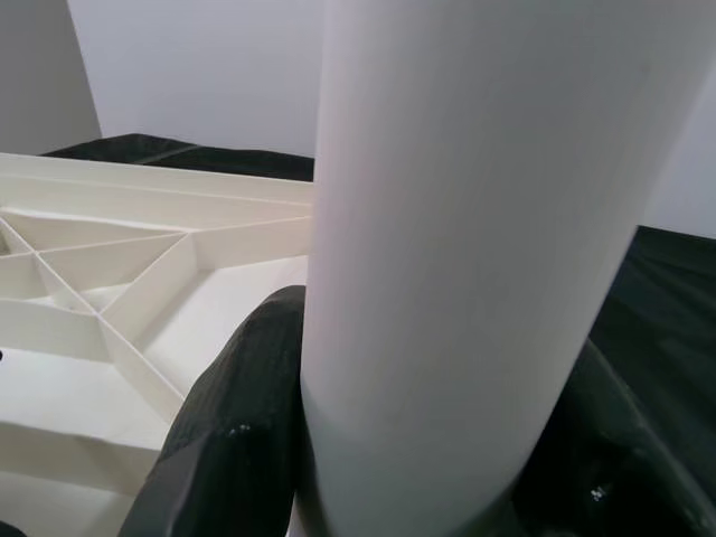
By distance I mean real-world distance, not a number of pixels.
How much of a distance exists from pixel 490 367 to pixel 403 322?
11 mm

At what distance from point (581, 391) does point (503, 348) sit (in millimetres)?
15

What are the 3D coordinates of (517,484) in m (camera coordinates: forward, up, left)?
(0.063, -0.031, -0.022)

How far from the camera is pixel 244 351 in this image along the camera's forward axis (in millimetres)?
62

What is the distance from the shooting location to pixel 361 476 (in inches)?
2.29

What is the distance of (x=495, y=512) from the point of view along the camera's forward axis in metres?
0.062

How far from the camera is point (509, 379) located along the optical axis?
0.175ft

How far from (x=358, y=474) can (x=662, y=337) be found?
34.1 centimetres

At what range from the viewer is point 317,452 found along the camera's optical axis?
0.061 m

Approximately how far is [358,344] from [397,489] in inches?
0.79

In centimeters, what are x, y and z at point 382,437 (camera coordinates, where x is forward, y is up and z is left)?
(5.6, -2.1, -0.3)

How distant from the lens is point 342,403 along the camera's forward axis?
2.25 inches

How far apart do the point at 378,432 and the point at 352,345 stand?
0.011 meters

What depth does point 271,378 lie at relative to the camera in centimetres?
5.8

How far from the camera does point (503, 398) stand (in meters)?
0.054

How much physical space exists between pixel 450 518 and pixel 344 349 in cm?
2.7

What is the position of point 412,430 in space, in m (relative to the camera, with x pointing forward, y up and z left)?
(0.054, -0.020, -0.006)

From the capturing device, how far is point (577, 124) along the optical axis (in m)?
0.050
